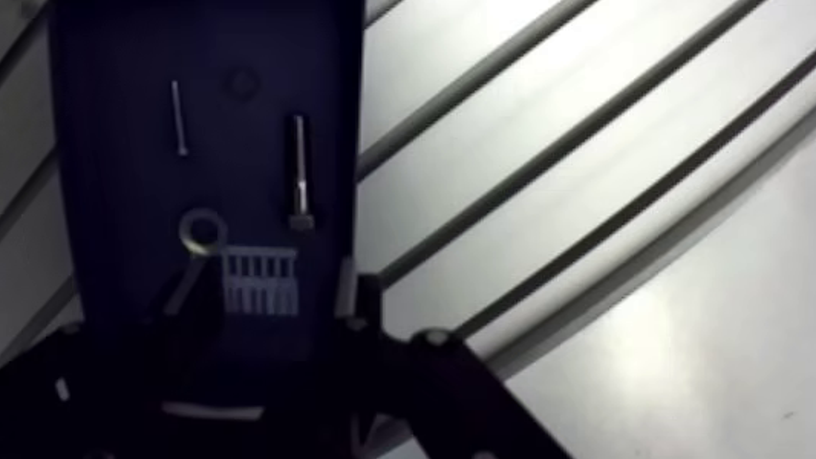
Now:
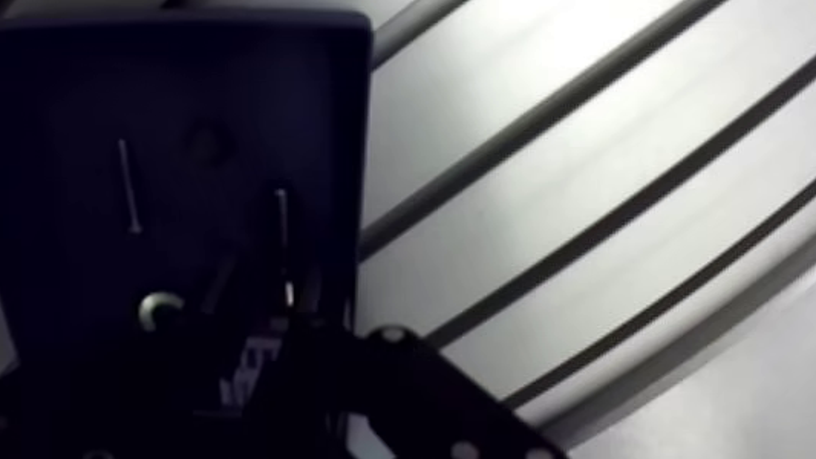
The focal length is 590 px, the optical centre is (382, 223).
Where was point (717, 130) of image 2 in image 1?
[642, 72]
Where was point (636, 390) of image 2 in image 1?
[596, 302]
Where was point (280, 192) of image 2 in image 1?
[298, 119]
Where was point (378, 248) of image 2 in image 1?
[372, 170]
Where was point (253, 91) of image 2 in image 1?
[277, 42]
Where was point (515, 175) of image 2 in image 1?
[478, 108]
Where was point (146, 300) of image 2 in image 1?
[185, 216]
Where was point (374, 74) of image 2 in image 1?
[366, 31]
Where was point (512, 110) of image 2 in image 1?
[472, 57]
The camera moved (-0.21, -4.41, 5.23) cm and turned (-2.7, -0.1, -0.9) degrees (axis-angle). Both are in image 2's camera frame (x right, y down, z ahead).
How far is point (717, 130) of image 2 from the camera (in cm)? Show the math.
In image 1: (642, 72)
Lens distortion: too large to triangulate
Depth by eye ≈ 18.7 cm
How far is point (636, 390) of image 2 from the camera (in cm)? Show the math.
In image 1: (596, 302)
Lens distortion: too large to triangulate
Depth by eye ≈ 23.1 cm
